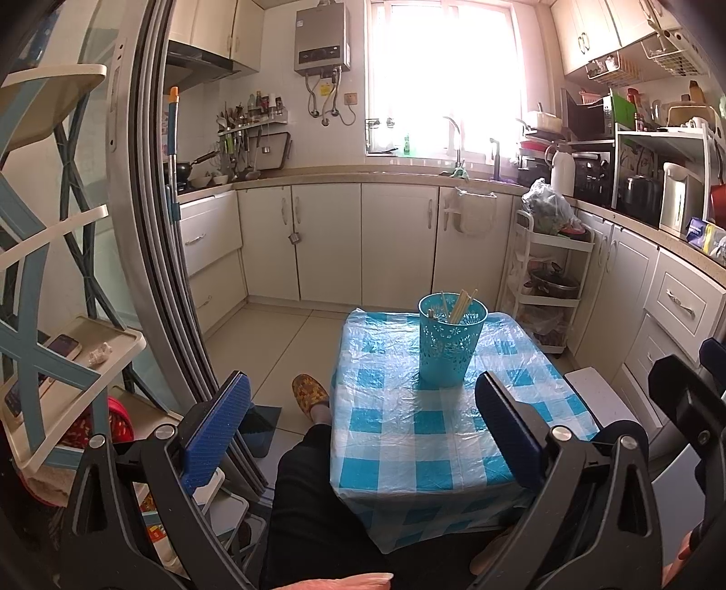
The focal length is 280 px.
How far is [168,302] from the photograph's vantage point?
1.197 feet

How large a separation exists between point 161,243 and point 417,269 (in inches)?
47.64

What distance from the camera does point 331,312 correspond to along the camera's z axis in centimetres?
163.7

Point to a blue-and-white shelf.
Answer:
(59,359)

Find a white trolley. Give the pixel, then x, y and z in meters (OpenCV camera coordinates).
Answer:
(547, 291), at (0.833, -0.016, 1.045)

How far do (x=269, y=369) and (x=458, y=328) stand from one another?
984mm

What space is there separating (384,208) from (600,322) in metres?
1.143

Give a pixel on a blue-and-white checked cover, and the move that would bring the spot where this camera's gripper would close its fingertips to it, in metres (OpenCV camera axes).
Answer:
[409,422], offset (0.086, 0.190, 0.320)

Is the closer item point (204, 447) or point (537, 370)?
point (204, 447)

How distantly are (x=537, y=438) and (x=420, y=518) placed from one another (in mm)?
436

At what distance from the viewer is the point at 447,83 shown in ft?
4.601

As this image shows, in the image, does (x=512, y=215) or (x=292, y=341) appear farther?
(x=292, y=341)

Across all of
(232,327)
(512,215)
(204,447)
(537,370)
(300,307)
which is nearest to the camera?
(204,447)

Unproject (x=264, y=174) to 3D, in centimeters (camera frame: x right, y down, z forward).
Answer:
(-65.2, -81.4, 169.6)

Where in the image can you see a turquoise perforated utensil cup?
[450, 343]

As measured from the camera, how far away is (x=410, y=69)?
140.1 centimetres

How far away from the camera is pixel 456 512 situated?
0.349m

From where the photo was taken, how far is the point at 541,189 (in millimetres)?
918

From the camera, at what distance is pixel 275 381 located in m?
1.129

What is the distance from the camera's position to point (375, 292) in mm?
1517

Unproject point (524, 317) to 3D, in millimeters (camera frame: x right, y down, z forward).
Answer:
(799, 108, 1194)
